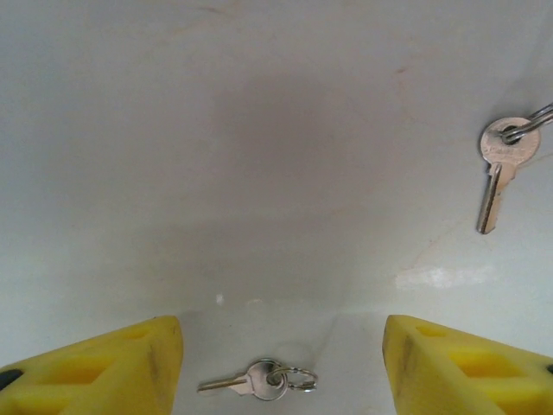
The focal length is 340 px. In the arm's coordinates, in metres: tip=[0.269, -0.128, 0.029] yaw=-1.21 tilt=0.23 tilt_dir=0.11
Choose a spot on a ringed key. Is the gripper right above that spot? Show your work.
Ringed key: pixel (257, 381)
Spot straight below the gripper: (279, 308)
Error right in the image ~ -0.008 m
Error up in the image ~ -0.028 m
Image right, in the arm's axes = (cos(yaw), sin(yaw)) = (cos(-1.21), sin(-1.21)) = (0.353, -0.936)
Image up, in the arm's axes = (-sin(yaw), cos(yaw)) = (0.936, 0.353)
Move = error right * image right + error up * image up = -0.008 * (0.353, -0.936) + (-0.028) * (0.936, 0.353) = (-0.029, -0.002) m
New position = tip + move = (0.269, -0.128) + (-0.029, -0.002) = (0.240, -0.130) m
Distance to move = sqrt((-0.029)**2 + (-0.002)**2) = 0.029 m
Lined up (within 0.02 m)? 0.029 >= 0.02, so no
